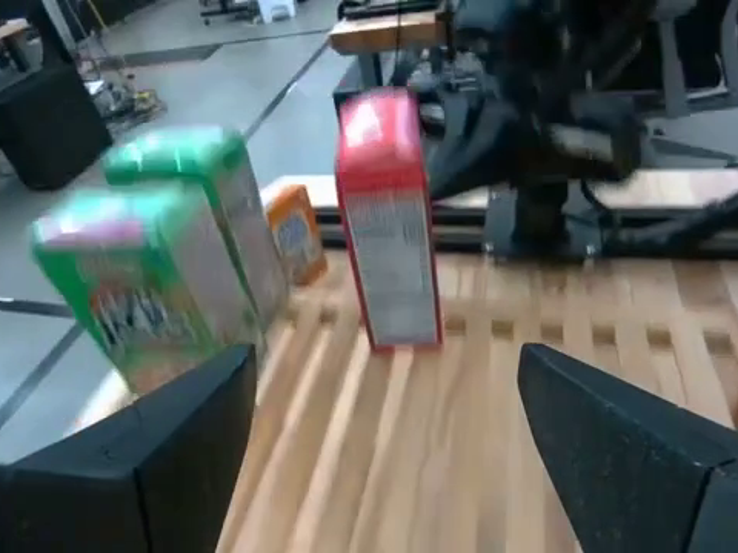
How far back from the lens is the spot at pixel (134, 126) (cm)?
=> 346.4 centimetres.
Depth estimate for the spot at pixel (612, 432), please. Use cm.
=> 7.6 centimetres.
What depth would a depth sensor at the camera report for the spot at pixel (205, 344) (cm)?
=> 24.3 centimetres.
